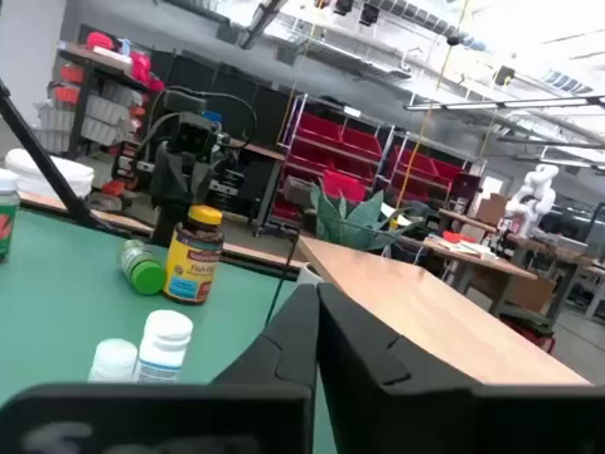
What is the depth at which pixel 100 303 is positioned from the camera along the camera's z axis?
482mm

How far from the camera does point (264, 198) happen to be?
4.091 meters

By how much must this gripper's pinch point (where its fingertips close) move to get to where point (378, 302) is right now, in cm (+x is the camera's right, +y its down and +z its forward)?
(6.5, 4.9, 26.4)

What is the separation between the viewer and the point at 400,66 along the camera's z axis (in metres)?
4.810

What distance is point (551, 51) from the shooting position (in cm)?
432.7

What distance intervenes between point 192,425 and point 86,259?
2.072 ft

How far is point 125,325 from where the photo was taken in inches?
17.91

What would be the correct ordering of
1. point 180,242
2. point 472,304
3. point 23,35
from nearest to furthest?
point 472,304, point 180,242, point 23,35

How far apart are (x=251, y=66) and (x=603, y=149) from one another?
13.676ft

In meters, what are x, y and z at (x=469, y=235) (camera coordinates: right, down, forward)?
(1.521, 0.076, 3.847)

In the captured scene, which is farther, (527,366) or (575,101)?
(575,101)

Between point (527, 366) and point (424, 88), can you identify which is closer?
point (527, 366)

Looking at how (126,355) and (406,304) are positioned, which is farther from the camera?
(406,304)

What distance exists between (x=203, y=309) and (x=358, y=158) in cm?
383.5

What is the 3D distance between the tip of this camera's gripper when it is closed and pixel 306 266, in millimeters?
565

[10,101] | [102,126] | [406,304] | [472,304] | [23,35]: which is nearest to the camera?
[406,304]

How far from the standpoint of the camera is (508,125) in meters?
5.012

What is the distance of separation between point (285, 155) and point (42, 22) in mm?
2950

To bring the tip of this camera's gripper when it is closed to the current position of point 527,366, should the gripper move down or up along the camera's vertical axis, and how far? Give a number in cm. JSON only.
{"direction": "down", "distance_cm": 9.3}

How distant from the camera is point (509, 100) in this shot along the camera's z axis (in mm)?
4845

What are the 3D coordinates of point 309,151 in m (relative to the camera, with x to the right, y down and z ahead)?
(0.061, -0.763, 4.184)

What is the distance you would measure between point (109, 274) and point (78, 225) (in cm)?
18.9

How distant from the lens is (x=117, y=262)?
1.989ft

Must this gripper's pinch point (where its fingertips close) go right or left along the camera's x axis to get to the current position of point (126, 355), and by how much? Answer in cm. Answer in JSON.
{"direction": "left", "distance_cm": 14.1}

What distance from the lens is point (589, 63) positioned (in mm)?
4359

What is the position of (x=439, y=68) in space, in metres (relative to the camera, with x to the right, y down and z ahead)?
(1.569, -1.828, 4.824)

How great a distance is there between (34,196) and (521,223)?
3.690 metres
